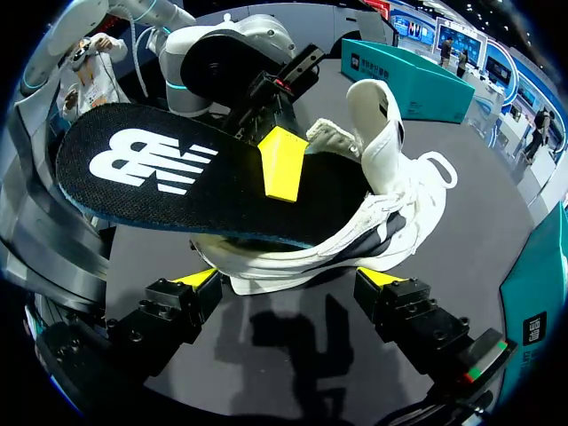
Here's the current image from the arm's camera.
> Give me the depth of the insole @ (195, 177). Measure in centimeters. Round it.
8 centimeters
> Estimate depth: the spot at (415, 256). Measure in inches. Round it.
7 inches
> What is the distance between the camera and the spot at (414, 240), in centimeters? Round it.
16 centimeters
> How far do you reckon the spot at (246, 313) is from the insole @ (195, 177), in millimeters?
153 millimeters
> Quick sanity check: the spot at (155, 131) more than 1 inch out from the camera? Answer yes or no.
yes
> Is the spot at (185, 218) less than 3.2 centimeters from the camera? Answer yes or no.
no
